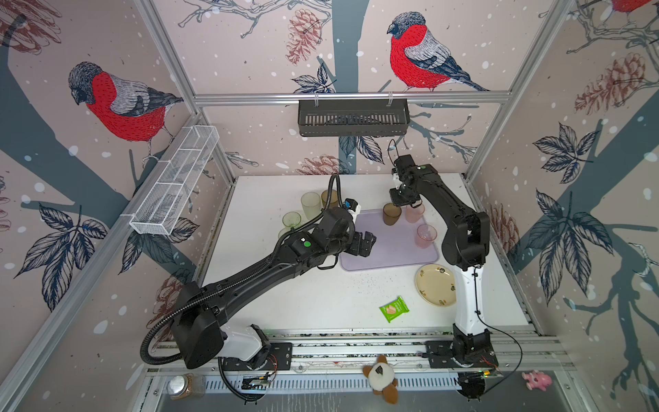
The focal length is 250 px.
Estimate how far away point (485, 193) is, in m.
1.132
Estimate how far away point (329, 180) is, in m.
0.587
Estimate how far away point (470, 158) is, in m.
1.191
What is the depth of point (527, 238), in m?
0.878
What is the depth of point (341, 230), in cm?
58.2
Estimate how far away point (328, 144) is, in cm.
113.4
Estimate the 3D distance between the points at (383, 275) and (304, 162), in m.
0.635
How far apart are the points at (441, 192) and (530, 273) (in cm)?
55.8
